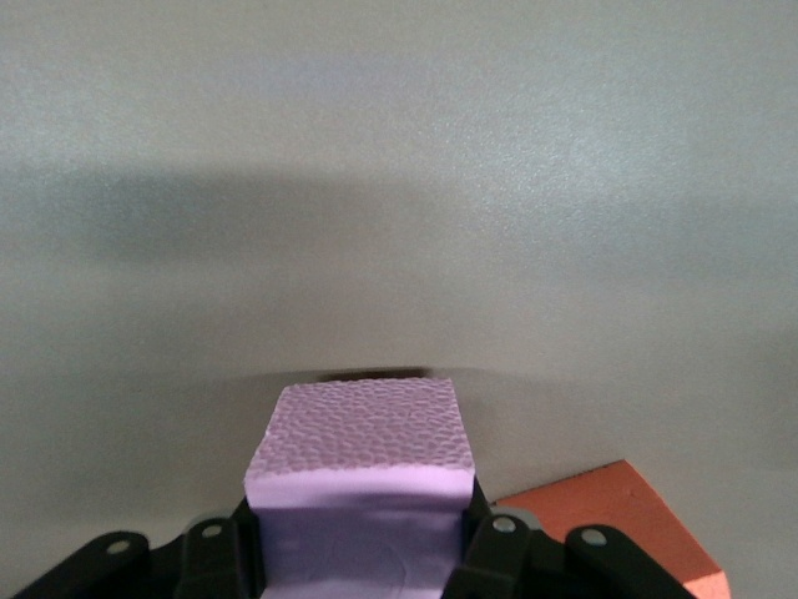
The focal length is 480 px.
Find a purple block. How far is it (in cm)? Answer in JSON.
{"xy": [358, 483], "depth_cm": 11.8}
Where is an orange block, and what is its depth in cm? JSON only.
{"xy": [611, 496], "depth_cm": 18.9}
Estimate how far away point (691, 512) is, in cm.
21.2
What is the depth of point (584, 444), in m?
0.202
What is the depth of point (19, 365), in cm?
18.2
